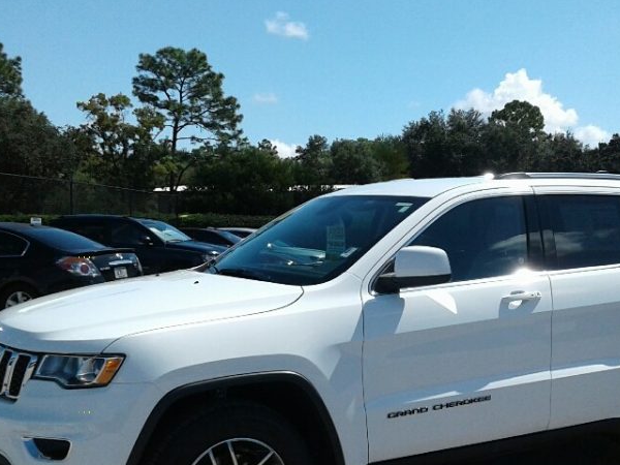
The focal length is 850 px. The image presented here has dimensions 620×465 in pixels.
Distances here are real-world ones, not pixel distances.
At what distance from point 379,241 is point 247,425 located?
1.19 metres

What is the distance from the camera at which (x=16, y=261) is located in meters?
11.5

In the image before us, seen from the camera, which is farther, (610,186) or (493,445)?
(610,186)

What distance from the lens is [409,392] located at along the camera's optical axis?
4069 mm

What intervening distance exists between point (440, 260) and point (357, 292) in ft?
1.42

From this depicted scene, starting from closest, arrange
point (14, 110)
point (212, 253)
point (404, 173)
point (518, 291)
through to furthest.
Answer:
point (518, 291) < point (212, 253) < point (14, 110) < point (404, 173)

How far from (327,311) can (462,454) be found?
106 cm

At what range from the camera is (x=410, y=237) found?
433 cm

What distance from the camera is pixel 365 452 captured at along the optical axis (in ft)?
13.0

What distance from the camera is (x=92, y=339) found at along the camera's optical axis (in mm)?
3585

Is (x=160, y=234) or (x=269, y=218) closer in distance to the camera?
(x=160, y=234)

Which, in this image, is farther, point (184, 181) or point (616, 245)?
point (184, 181)

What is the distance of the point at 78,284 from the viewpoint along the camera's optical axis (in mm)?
11374

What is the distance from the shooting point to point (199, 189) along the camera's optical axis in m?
54.3

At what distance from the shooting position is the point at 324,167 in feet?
236

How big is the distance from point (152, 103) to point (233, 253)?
6944 centimetres

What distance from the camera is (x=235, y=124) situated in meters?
73.2

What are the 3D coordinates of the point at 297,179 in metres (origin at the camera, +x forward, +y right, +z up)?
(57.95, -0.86, 3.61)

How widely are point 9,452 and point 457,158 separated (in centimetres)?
7779

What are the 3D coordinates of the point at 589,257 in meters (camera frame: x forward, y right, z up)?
(4.79, 1.62, -0.15)

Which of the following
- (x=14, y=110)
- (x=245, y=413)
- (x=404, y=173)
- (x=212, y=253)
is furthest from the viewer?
(x=404, y=173)

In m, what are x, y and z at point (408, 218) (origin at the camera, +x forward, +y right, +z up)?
(4.41, 0.52, 0.07)

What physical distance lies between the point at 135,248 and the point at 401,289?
11.7 metres
